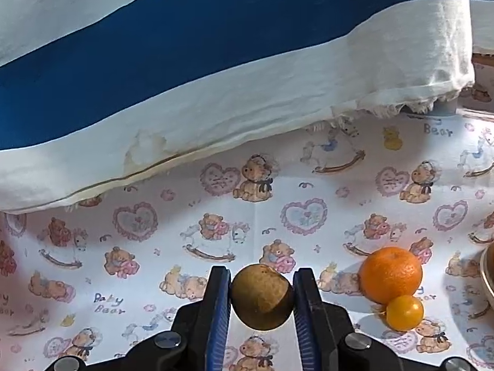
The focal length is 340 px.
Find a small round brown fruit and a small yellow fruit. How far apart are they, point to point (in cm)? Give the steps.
Small round brown fruit: pixel (260, 294), depth ≈ 10.9 cm
Small yellow fruit: pixel (406, 309), depth ≈ 21.4 cm
Difference across the image ≈ 11.8 cm
Depth difference = 21.4 − 10.9 = 10.5 cm
Total distance = √(difference across the image² + depth difference²) = √(11.8² + 10.5²) = 15.8 cm
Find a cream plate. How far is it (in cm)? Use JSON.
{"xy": [488, 275], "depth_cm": 24.0}
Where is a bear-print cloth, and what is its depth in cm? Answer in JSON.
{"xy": [88, 280], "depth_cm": 26.2}
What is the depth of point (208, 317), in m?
0.09
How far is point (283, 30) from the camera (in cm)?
17.2
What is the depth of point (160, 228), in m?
0.25
